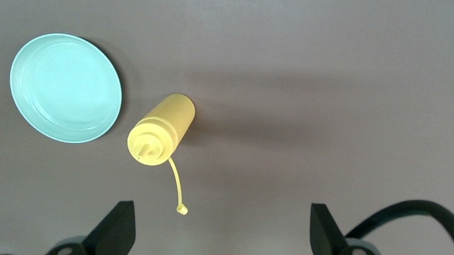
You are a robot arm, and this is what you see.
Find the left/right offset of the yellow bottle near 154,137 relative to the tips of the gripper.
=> left 10.4 cm
